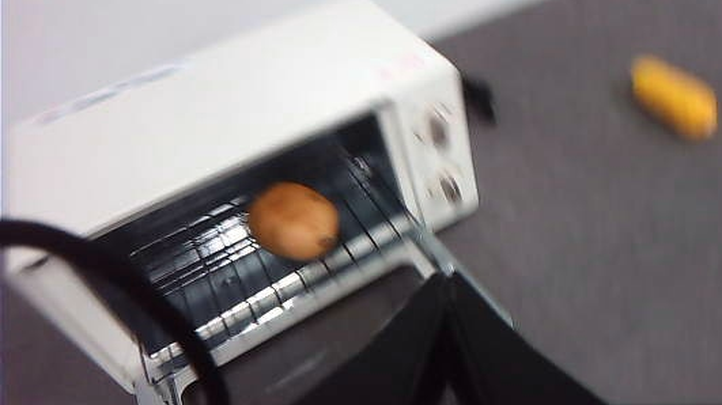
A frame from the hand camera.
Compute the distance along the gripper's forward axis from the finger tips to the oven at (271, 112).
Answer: 38.8 centimetres.
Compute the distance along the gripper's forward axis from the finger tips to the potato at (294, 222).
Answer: 36.5 centimetres.
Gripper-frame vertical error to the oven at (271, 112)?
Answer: For the arm to point straight at the oven at (271, 112), its up/down shift in gripper coordinates is 6.4 centimetres down.
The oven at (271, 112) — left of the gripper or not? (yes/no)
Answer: yes
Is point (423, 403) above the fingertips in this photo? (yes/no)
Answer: No.
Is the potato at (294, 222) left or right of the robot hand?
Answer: I'm going with left.
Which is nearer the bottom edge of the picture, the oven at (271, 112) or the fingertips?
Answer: The fingertips are closer to the bottom edge than the oven at (271, 112).
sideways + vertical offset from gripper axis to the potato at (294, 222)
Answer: You'd move 12.8 centimetres to the left and 15.4 centimetres down.
